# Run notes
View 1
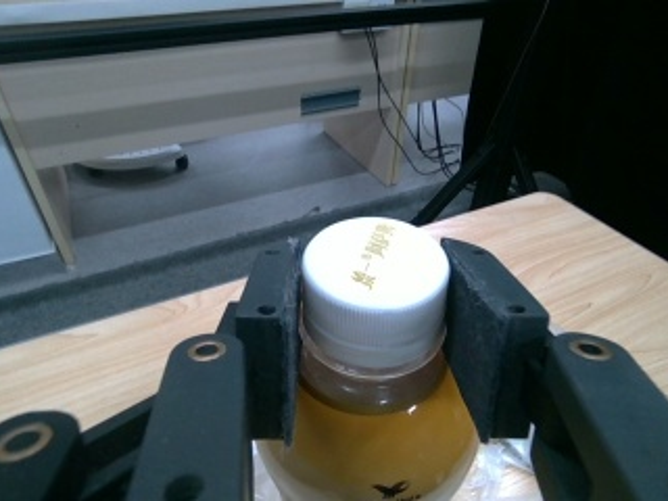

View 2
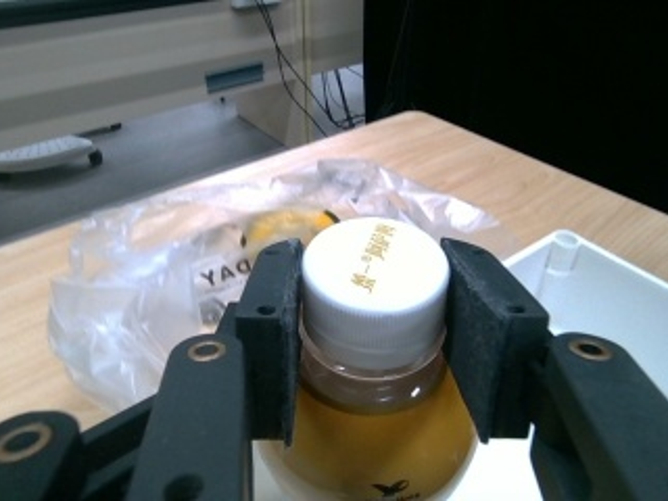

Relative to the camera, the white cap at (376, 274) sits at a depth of 0.09 m.
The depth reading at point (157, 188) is 1.68 m.
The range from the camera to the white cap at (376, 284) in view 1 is 0.09 m.
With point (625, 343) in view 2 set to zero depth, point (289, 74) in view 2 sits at 1.33 m.
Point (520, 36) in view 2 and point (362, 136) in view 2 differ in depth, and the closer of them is point (362, 136) in view 2.
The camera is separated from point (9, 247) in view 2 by 0.44 m.
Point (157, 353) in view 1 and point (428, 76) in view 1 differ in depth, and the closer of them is point (157, 353) in view 1.
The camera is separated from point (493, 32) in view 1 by 1.28 m.
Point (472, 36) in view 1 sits 1.61 m from the camera.
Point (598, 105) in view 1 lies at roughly 1.35 m from the camera.
